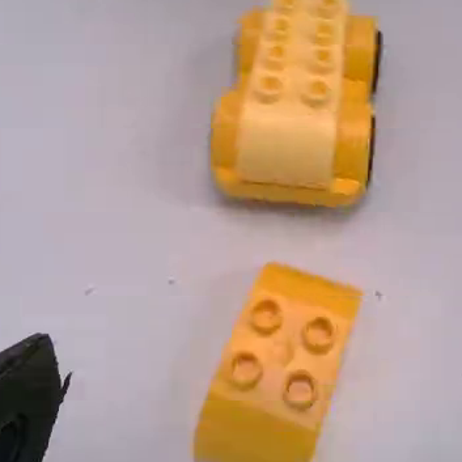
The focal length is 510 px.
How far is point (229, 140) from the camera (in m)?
0.176
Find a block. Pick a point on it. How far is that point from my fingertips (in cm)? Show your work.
Where the fingertips would meet: pixel (308, 360), depth ~ 9.5 cm
Block: pixel (278, 372), depth ~ 14.1 cm
Ahead = object depth - fingertip depth = 14.1 - 9.5 = 4.6 cm
Right of the fingertips ~ -0.8 cm
Down from the fingertips ~ 2.0 cm
Total distance = sqrt(ahead**2 + right**2 + down**2) = sqrt(4.6**2 + (-0.8)**2 + 2.0**2) = 5.1 cm
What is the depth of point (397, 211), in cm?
19.4
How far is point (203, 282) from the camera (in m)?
0.178
